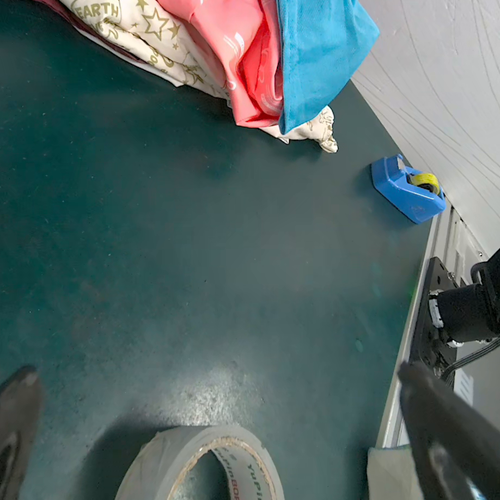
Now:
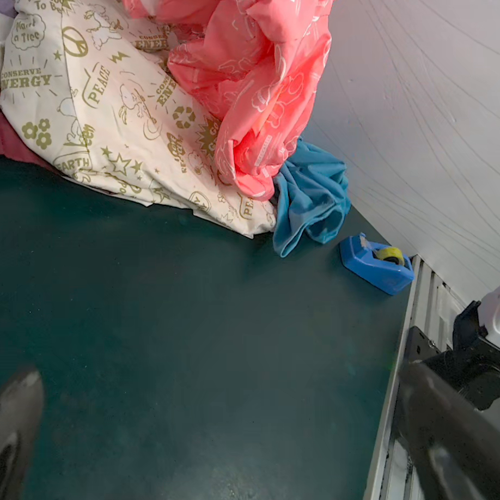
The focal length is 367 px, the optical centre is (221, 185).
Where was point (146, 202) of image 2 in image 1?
[177, 82]
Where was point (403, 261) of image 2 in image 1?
[437, 190]
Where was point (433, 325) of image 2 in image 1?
[450, 258]
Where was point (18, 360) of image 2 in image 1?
[30, 237]
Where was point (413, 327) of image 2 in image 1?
[433, 257]
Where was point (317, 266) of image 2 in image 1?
[346, 182]
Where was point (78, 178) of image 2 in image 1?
[102, 30]
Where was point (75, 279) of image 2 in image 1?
[95, 154]
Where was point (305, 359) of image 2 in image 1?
[334, 275]
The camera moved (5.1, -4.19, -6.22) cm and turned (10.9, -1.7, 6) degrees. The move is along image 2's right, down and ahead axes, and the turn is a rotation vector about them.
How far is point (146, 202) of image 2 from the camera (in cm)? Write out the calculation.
In image 1: (177, 82)
Lens distortion: small, but non-square pixels can throw off triangulation
Depth by eye ≈ 45.1 cm
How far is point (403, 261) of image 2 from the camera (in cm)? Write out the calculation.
In image 1: (437, 190)
Lens distortion: small
With the camera's turn undone = (437, 190) rotated by (-10.9, 1.7, -6) degrees = (458, 237)
Shift in x = 458 - 403 = 55 px
Pixels from centre = 458 - 221 = 237 px
Depth = (focal length × move right - pixels from centre × move ahead) / shift = (367 × 5.1 - 237 × (-6.22)) / 55 = (1871.7 - (-1474.14)) / 55 = 3345.84 / 55 = 60.8 cm
